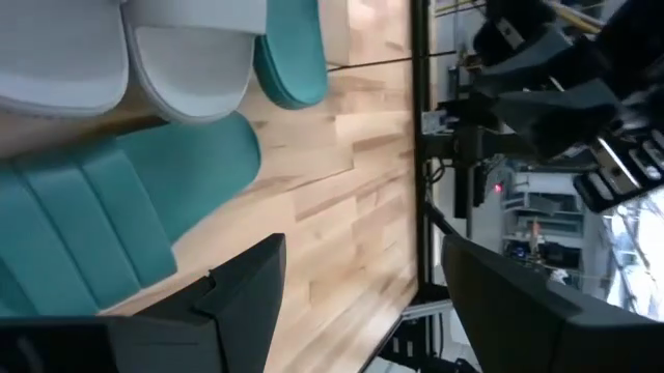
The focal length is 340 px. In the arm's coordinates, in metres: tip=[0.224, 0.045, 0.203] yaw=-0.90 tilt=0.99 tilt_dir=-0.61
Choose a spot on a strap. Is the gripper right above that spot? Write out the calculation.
Strap: pixel (89, 224)
Where the gripper would land: (127, 205)
Offset right in the picture ≈ -0.018 m
Offset up in the picture ≈ -0.010 m
Picture right, in the arm's axes = (cos(yaw), sin(yaw)) = (cos(-0.90), sin(-0.90)) = (0.622, -0.783)
Picture up, in the arm's axes = (-sin(yaw), cos(yaw)) = (0.783, 0.622)
Move = offset right * picture right + offset up * picture up = -0.018 * (0.622, -0.783) + (-0.010) * (0.783, 0.622) = (-0.019, 0.008) m
New position = tip + move = (0.224, 0.045) + (-0.019, 0.008) = (0.205, 0.053) m
Distance to move = sqrt((-0.019)^2 + 0.008^2) = 0.021 m
Lined up (within 0.02 m)? 0.021 >= 0.02, so no
